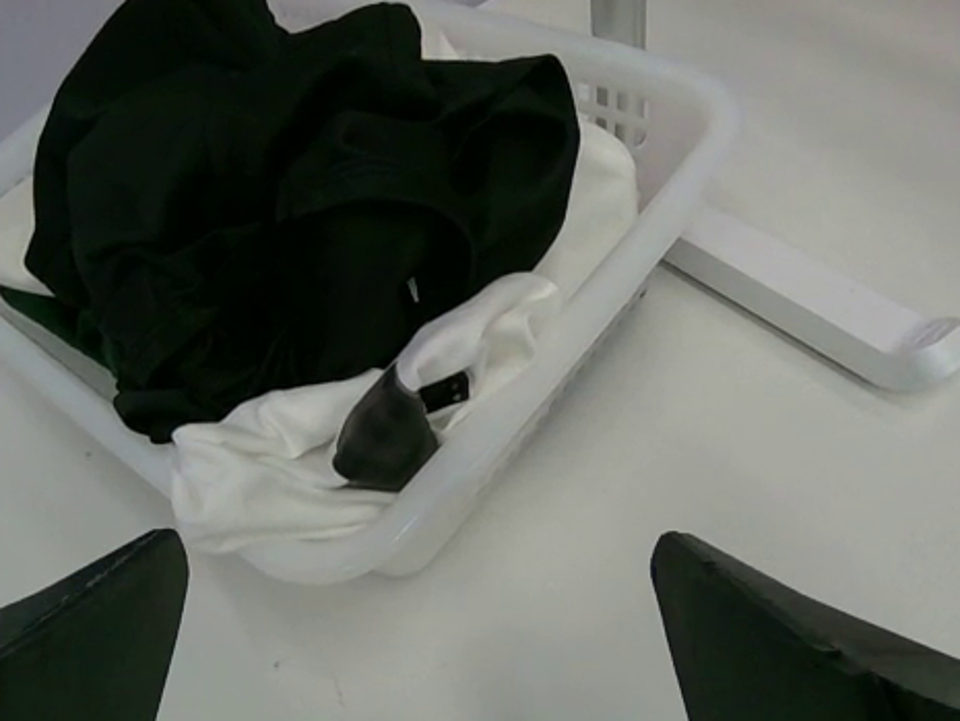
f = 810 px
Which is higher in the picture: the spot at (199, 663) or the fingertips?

the fingertips

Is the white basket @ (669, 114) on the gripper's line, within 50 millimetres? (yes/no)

no

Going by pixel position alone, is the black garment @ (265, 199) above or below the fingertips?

above

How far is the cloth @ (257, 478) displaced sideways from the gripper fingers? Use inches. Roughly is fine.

left: 2 inches

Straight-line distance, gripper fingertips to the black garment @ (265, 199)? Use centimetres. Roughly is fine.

18 centimetres

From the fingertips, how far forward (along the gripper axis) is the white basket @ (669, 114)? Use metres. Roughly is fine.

0.24 metres

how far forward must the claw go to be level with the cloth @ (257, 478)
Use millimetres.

73 millimetres

